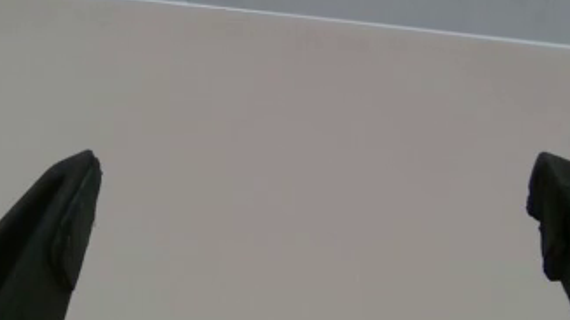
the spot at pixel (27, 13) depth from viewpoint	62.5 centimetres
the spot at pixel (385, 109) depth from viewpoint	51.4 centimetres
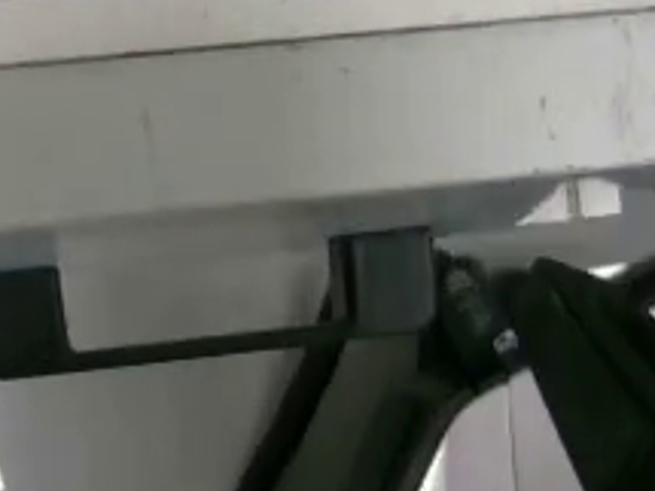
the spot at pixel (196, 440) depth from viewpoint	65.0 centimetres
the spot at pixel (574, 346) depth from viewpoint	12.3 centimetres
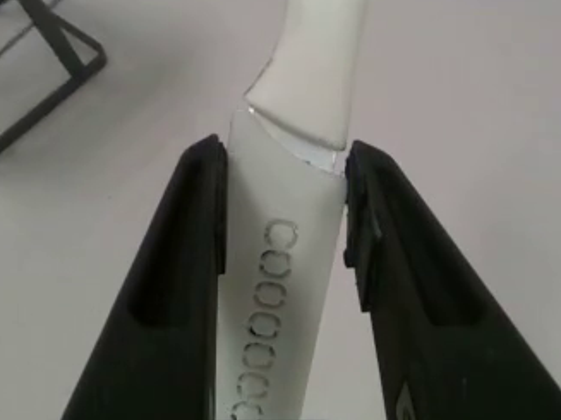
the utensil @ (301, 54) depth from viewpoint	10.2 centimetres
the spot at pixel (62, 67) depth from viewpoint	36.4 centimetres
